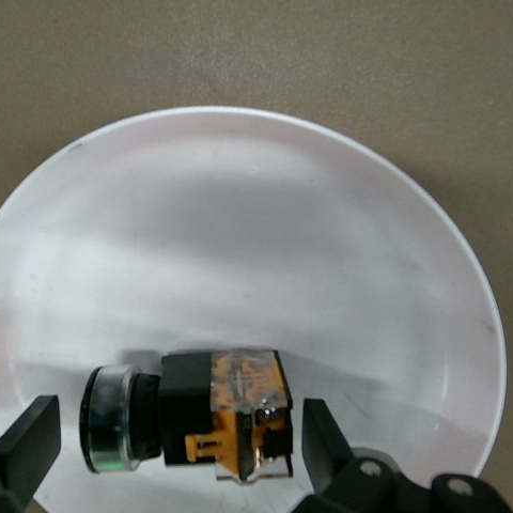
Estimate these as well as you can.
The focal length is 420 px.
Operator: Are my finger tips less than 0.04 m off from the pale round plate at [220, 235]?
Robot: no
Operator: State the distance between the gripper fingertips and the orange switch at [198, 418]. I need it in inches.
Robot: The gap is 1.6 in.
